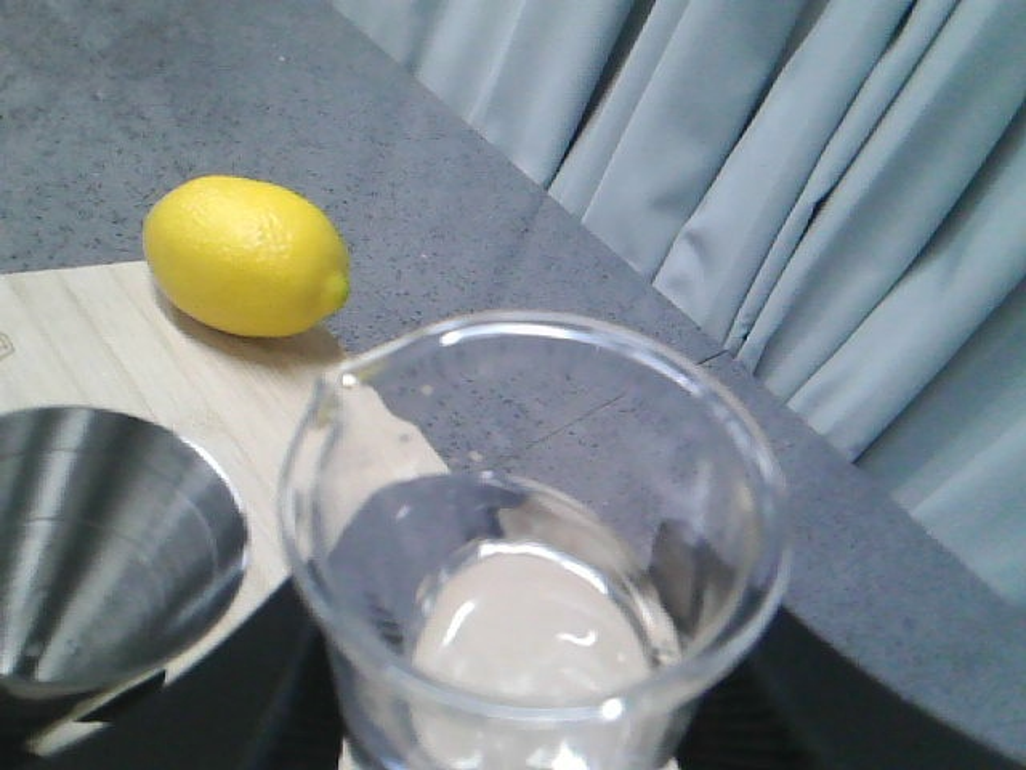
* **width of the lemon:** 0.08 m.
